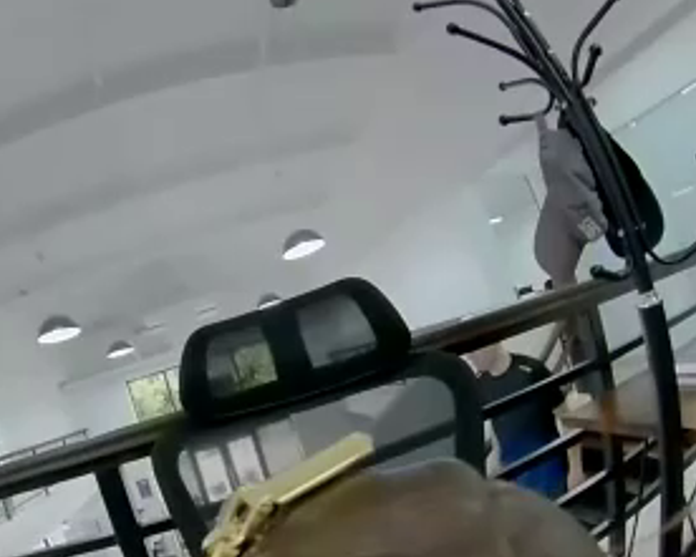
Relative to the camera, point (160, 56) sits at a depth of 2894 mm.
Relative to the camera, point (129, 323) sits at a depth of 4732 mm.
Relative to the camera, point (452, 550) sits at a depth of 77 mm.
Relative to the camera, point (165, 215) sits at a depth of 4246 mm.
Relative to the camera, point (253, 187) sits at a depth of 4593 mm.
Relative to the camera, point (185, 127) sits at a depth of 3584 mm.
